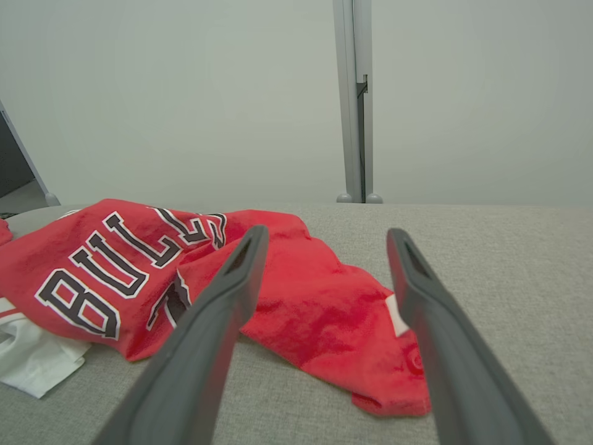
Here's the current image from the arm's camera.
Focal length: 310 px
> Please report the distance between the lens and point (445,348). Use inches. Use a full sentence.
From where the picture was taken, point (445,348) is about 2.5 in away.
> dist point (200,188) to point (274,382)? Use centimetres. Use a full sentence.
The distance of point (200,188) from point (274,382) is about 70.8 cm.
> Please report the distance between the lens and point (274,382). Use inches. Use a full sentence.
The depth of point (274,382) is 7.7 in.
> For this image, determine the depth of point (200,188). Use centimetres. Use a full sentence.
Relative to the camera, point (200,188) sits at a depth of 83.5 cm.
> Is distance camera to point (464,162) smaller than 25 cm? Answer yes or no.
No.
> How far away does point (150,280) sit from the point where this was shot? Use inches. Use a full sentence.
Point (150,280) appears at a camera distance of 9.4 in.
